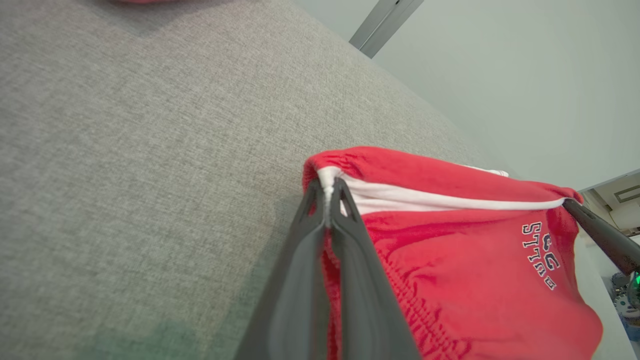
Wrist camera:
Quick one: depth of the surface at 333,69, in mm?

around 222 mm

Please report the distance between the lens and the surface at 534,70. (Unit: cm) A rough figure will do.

around 57 cm

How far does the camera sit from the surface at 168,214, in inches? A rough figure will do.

around 4 in

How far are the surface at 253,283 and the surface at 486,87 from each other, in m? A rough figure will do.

around 0.74 m

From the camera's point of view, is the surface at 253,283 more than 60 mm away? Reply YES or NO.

YES

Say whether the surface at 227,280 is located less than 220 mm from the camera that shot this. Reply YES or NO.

YES

